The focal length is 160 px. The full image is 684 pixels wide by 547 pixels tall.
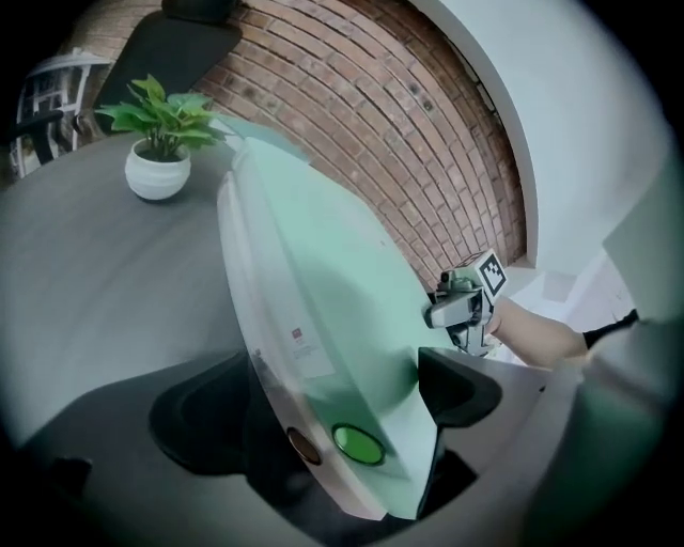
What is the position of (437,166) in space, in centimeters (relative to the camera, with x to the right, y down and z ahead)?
(36.8, -40.2, 47.5)

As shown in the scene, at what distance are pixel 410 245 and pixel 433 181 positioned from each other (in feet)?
0.979

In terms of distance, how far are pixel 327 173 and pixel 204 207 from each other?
1.598ft

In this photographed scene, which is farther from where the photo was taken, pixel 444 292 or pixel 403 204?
pixel 403 204

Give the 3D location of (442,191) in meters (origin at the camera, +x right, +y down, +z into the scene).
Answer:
(0.420, -0.332, 0.539)

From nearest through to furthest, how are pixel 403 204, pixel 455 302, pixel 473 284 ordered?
pixel 455 302 < pixel 473 284 < pixel 403 204

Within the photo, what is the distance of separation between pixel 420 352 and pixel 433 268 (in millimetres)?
858

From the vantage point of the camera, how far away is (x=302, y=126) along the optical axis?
1.333ft

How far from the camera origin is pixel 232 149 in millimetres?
227

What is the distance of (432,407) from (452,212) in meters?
0.768

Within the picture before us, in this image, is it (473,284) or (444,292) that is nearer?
(473,284)

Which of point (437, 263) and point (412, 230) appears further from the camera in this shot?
point (437, 263)

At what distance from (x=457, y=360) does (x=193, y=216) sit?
234 mm

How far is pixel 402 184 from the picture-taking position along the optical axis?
53.4cm

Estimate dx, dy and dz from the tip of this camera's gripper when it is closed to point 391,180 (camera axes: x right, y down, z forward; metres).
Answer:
(0.188, -0.400, 0.416)

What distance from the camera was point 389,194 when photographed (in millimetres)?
565

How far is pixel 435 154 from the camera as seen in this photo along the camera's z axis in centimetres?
44.8

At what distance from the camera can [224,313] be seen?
0.107m

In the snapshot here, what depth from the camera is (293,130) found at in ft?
1.358

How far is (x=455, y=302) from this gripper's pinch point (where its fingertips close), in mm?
153

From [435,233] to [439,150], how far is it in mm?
357

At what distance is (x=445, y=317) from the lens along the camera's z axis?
0.168 meters

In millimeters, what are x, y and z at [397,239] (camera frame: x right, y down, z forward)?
(267, -157, 699)

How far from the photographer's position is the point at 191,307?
0.296 feet

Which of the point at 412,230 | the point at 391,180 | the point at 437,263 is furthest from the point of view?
the point at 437,263

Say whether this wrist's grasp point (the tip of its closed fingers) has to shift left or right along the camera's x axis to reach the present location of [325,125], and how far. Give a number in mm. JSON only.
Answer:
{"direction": "left", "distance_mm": 48}
